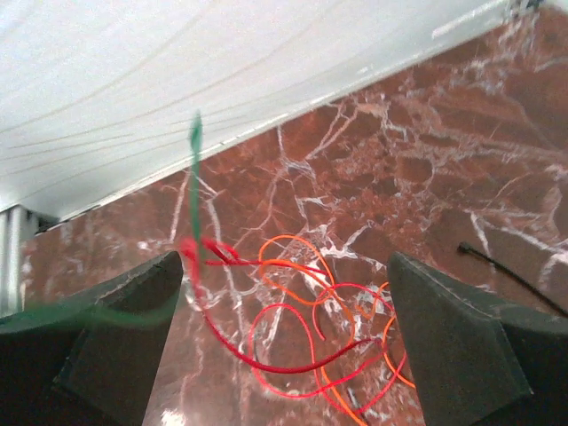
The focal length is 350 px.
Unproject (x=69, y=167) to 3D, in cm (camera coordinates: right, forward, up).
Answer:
(-26.0, 41.5, 5.8)

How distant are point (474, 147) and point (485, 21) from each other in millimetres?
247

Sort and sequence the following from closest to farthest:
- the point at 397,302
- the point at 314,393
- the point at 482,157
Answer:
1. the point at 397,302
2. the point at 314,393
3. the point at 482,157

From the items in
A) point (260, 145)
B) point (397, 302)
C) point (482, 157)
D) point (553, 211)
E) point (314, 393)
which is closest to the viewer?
point (397, 302)

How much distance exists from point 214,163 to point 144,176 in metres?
0.126

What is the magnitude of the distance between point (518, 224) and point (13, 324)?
13.49 inches

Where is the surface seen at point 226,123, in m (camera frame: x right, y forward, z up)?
(-0.078, 0.455, 0.120)

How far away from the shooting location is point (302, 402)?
264mm

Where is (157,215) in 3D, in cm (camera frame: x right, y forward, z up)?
(-14.1, 38.2, 0.0)

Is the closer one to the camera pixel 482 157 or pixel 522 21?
pixel 482 157

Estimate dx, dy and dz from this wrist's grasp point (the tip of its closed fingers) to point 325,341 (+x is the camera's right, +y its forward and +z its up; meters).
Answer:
(0.037, 0.134, -0.084)

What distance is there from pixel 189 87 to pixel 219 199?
135mm

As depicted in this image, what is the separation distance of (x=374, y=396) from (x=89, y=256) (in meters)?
0.315

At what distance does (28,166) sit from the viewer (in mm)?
393

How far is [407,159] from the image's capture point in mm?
353

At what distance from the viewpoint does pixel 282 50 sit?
401 millimetres

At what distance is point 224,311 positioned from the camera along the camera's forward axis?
0.312 m

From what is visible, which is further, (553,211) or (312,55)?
(312,55)

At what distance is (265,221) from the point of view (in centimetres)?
35.0

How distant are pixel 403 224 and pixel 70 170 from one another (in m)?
0.388

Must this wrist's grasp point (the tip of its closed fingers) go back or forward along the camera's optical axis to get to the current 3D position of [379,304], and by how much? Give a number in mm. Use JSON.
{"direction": "forward", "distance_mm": 139}

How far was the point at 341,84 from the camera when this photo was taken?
46.1 cm

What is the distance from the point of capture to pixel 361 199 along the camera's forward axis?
0.341 metres

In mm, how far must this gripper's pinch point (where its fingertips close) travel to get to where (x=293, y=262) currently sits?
176

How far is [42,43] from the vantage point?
1.004 ft

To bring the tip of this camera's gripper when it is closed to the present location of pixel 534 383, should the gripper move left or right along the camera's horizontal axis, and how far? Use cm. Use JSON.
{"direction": "right", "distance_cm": 4.9}

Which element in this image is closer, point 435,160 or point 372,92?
point 435,160
